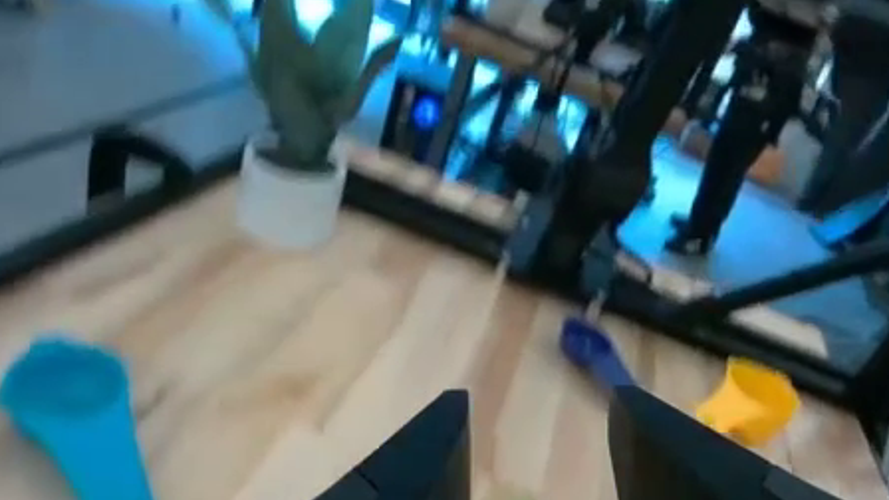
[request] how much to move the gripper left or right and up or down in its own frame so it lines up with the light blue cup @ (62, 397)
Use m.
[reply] Move the gripper 0.252 m to the left and 0.121 m down.
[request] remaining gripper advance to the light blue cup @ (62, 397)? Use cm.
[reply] 23.1 cm more.
